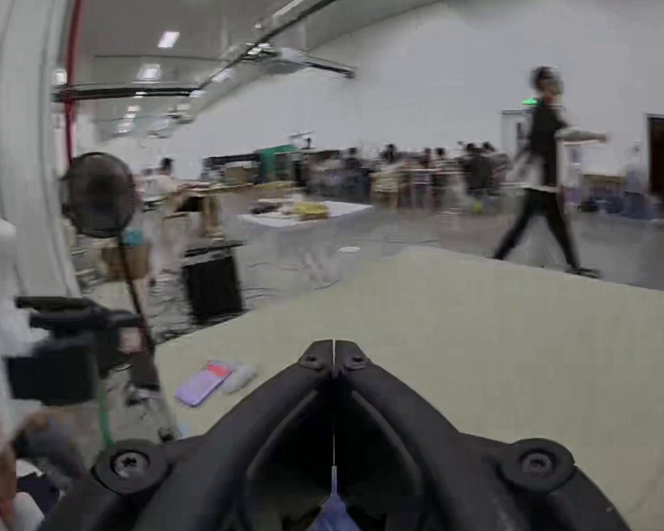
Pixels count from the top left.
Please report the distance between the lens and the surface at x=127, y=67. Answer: 257.6 inches
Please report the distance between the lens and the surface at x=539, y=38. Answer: 158.0 inches
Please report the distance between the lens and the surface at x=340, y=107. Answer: 340.5 inches
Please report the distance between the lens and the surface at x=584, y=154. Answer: 170.1 inches
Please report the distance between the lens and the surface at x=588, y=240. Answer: 117.9 inches
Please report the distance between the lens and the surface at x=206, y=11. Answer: 200.1 inches
